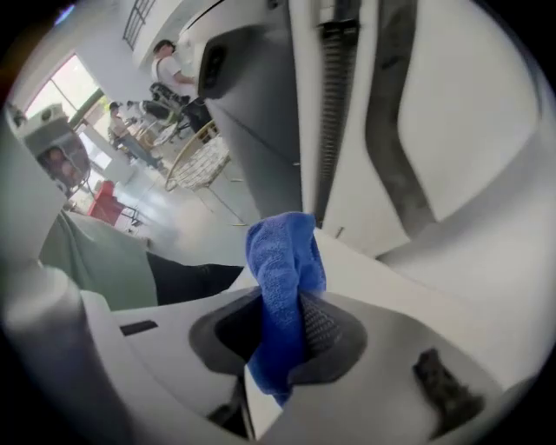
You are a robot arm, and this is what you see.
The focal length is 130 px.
**Question:** How far away from the viewer does pixel (381, 127) sit? No need to be exact.
**Answer:** approximately 113 millimetres

**Question:** Depth estimate for the cloth seen at (282, 260), please. No need to be exact.
**Answer:** approximately 97 millimetres

**Question:** Give the depth of pixel (301, 270) relative to the camera. No need to be exact.
**Answer:** approximately 106 millimetres

**Question:** how far is it the cloth seen at (282, 260) to pixel (301, 270)
No need to be exact.
**Answer:** approximately 22 millimetres

**Question:** So how far away from us is pixel (295, 303) in this picture? No need to be exact.
**Answer:** approximately 88 millimetres

**Question:** What distance is pixel (277, 262) from the camera at? No need to be exact.
**Answer:** approximately 97 millimetres

**Question:** quick q: pixel (382, 118) under 62 millimetres from the cam?
**Answer:** no

**Question:** please estimate depth for pixel (274, 130)
No need to be exact.
**Answer:** approximately 209 millimetres

